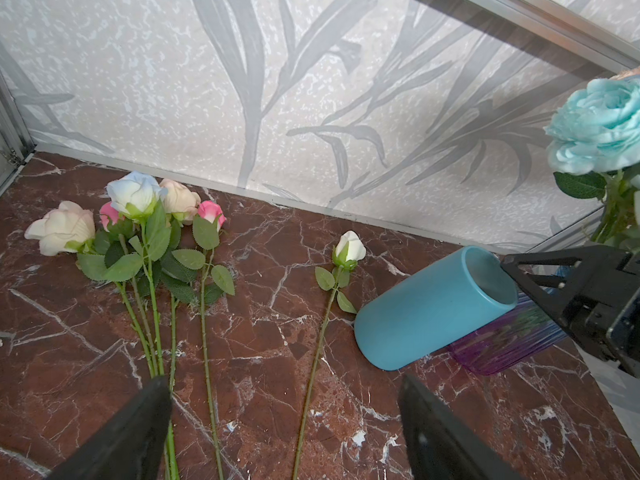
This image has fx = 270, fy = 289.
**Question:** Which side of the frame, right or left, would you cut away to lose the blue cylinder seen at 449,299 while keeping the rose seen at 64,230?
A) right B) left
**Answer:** A)

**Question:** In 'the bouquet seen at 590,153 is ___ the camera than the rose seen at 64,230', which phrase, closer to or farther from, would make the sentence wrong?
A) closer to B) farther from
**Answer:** B)

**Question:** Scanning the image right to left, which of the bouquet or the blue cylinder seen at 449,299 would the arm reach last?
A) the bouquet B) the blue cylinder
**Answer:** B)

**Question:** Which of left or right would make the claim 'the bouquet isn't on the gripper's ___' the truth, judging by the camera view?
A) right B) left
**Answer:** B)

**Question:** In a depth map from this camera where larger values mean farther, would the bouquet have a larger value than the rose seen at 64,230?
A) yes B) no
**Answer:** B)

